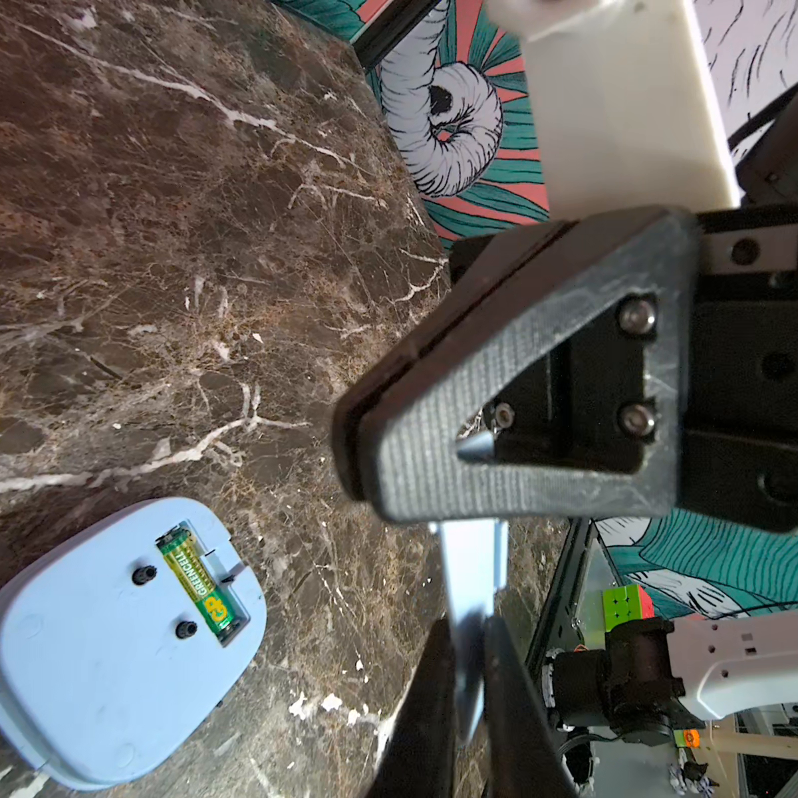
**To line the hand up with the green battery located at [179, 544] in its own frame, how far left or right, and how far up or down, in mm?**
left: 134, down: 68

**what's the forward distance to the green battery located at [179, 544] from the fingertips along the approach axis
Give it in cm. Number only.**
9.4

